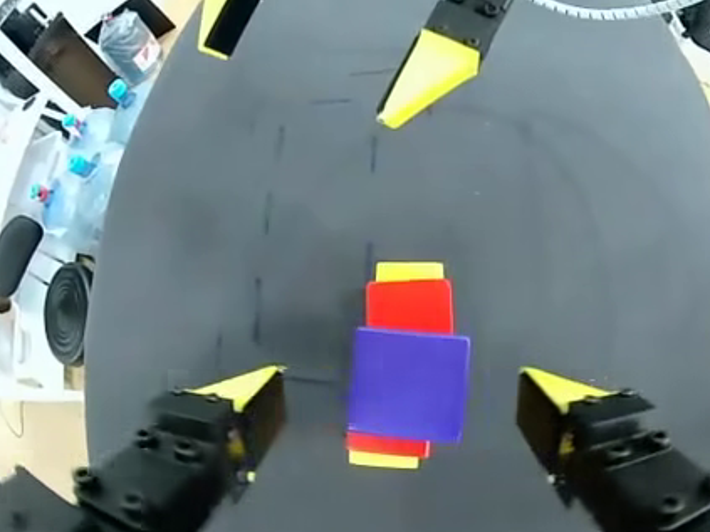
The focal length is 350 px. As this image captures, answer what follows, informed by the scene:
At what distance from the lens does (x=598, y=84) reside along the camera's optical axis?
0.816ft

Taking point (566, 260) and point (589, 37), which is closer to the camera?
point (566, 260)

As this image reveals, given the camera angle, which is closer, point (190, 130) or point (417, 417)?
point (417, 417)

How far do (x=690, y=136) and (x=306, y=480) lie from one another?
47.3cm

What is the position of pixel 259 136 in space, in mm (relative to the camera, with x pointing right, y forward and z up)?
(-89, 298, 115)

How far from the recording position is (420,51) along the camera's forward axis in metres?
0.10

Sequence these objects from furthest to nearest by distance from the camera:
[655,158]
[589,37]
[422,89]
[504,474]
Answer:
[589,37] → [655,158] → [504,474] → [422,89]

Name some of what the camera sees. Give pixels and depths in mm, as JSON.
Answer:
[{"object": "purple cube", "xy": [412, 383], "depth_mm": 113}, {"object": "red cube", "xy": [412, 307], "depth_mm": 123}]

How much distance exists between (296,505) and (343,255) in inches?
7.75

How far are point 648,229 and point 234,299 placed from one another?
0.34 meters

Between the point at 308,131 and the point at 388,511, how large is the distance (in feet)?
1.01

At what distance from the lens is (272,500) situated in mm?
225

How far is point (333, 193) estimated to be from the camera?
0.27m

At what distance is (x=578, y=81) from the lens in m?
0.25

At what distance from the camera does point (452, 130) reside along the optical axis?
26.4 cm

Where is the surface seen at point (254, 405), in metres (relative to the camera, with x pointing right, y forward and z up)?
(-0.029, 0.091, -0.039)

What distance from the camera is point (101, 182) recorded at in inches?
33.62

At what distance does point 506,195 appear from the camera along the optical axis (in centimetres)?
24.4
